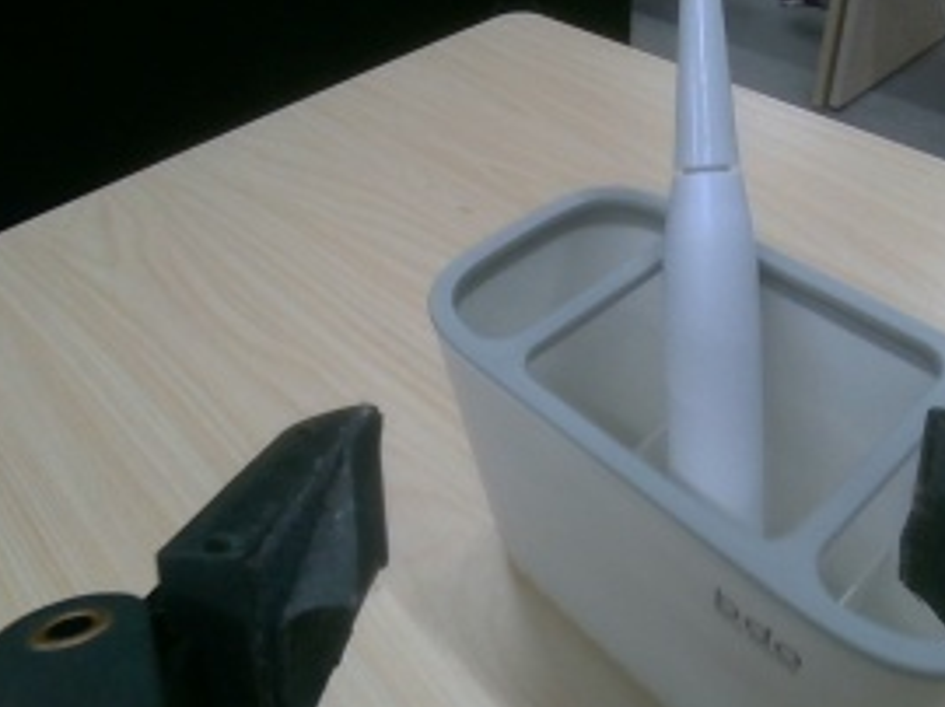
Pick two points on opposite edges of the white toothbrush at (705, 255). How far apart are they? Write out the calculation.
Physical size: about 2.1 cm
Opposite edges: (666, 256), (757, 254)
Size in pixels = sqrt((757 - 666)^2 + (256 - 254)^2) = 91 px
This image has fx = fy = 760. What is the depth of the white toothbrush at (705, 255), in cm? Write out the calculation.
Depth = focal length * physical size / size in pixels = 760 * 2.1 / 91 = 17.5 cm
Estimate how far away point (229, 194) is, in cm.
42.5
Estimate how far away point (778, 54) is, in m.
1.932
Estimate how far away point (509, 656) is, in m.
0.241
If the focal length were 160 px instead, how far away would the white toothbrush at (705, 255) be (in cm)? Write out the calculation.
Depth = focal length * physical size / size in pixels = 160 * 2.1 / 91 = 3.7 cm
